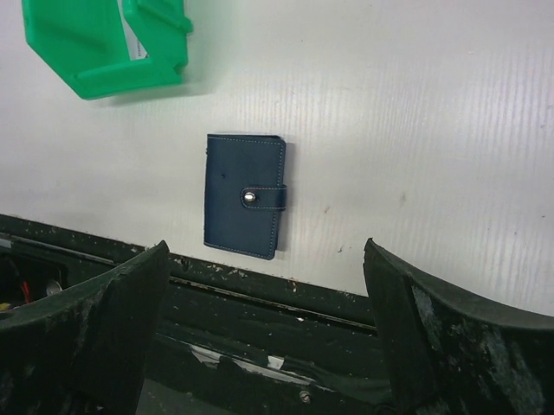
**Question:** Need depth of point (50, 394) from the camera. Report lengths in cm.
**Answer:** 7.3

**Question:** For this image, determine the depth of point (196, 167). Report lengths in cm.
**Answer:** 33.3

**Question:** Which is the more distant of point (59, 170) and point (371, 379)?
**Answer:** point (59, 170)

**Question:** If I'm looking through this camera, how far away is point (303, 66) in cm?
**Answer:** 28.2

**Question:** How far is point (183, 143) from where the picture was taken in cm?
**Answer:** 33.6

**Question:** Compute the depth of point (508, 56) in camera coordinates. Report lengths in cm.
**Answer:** 22.8

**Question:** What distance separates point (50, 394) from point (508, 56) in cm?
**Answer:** 29.5

